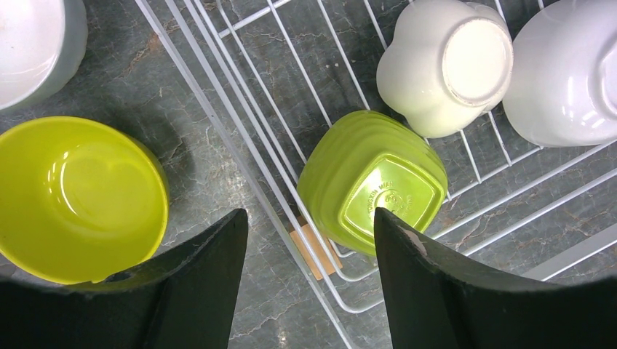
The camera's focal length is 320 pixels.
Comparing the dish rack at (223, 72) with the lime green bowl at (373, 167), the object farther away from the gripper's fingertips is the dish rack.
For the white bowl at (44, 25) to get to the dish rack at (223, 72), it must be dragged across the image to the right.
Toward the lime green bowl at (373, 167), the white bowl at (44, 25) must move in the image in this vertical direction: down.
